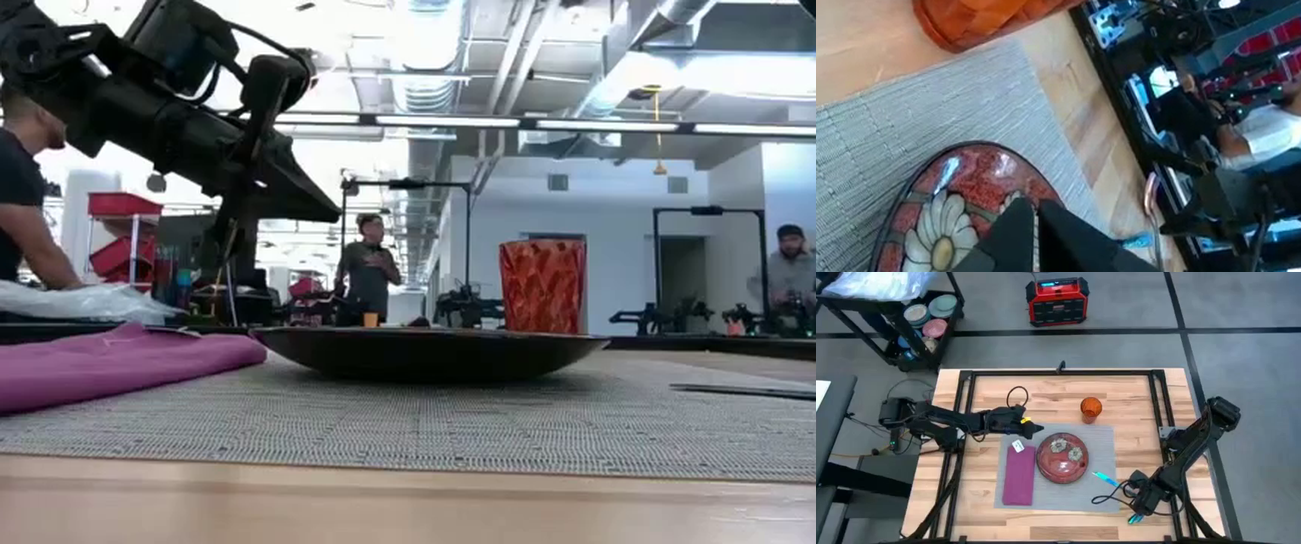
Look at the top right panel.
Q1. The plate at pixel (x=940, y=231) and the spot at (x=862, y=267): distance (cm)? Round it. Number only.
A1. 5

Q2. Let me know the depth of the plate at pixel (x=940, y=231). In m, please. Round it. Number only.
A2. 0.23

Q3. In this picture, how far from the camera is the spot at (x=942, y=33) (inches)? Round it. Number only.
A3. 11

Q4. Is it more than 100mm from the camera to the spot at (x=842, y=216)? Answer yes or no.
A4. yes

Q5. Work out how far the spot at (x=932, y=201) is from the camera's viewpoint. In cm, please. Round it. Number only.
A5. 22

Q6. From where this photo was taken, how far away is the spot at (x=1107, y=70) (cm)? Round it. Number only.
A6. 60

